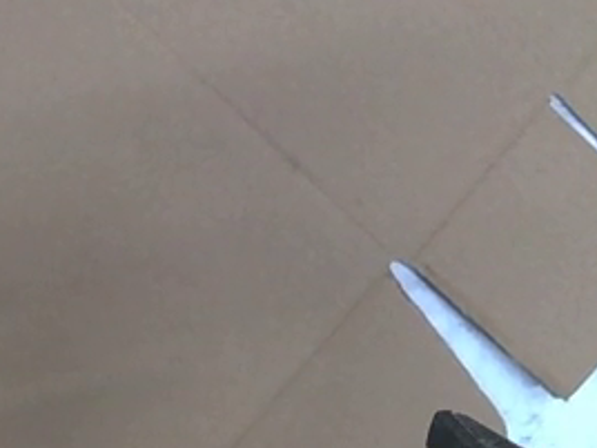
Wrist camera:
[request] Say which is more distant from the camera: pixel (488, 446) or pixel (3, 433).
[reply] pixel (3, 433)
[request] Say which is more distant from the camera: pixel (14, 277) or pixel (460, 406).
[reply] pixel (460, 406)
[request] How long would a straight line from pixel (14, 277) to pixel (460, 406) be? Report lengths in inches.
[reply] 4.8 inches
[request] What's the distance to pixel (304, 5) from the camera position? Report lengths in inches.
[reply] 9.4 inches
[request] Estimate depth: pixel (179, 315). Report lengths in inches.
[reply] 9.3 inches
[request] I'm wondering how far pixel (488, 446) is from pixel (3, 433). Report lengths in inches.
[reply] 5.6 inches
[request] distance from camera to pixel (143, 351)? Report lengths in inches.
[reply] 9.3 inches
